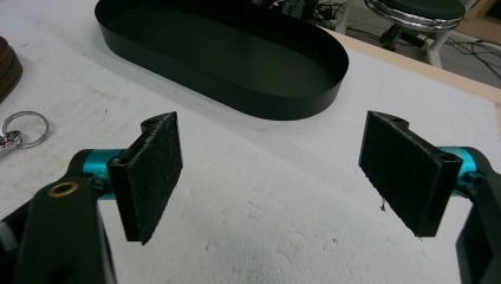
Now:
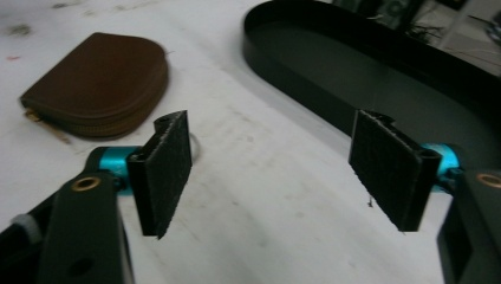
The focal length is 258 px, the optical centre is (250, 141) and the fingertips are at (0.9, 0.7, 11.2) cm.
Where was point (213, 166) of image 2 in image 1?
[66, 139]
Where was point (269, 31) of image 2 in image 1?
[136, 15]
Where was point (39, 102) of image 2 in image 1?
out of view
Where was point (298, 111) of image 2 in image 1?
[156, 81]
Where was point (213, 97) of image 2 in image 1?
[71, 80]
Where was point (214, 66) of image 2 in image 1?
[74, 53]
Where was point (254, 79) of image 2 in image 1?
[116, 60]
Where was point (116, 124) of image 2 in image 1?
out of view
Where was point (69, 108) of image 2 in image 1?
out of view
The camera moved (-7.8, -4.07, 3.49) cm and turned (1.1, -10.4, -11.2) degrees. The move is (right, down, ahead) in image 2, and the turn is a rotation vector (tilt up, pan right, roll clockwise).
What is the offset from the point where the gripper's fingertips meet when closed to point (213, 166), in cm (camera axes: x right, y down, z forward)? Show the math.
In image 1: (66, 139)
Lens distortion: small
Corrected for the turn = (66, 139) rotated by (-1.1, 10.4, 11.2) degrees = (132, 116)
Parallax in x = 132 - 213 = -81 px
Pixels from centre = 132 - 250 = -118 px
Depth = (focal length * move right - pixels from centre * move ahead) / parallax = (258 * (-7.8) - (-118) * 3.49) / (-81) = (-2012.4 - (-411.82)) / (-81) = -1600.58 / (-81) = 19.8 cm
Right of the camera = (x - centre x) * depth / focal length = (213 - 250) * 19.8 / 258 = -2.8 cm
Down from the camera = (y - centre y) * depth / focal length = (166 - 141) * 19.8 / 258 = 1.9 cm
Offset = (right, down, depth) - fingertips = (-2.8, 1.9, 19.8) - (0.9, 0.7, 11.2) = (-3.7, 1.2, 8.6) cm
If I closed now, would that point be between the fingertips? no
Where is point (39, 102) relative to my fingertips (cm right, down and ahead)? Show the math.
In image 1: out of view, so can't triangulate
Depth by eye ≈ 18.4 cm
Right of the camera ≈ -15.2 cm
Down from the camera ≈ -2.8 cm
Offset = (right, down, depth) - fingertips = (-15.2, -2.8, 18.4) - (0.9, 0.7, 11.2) = (-16.1, -3.5, 7.2) cm
If I closed now, would that point be between the fingertips? no
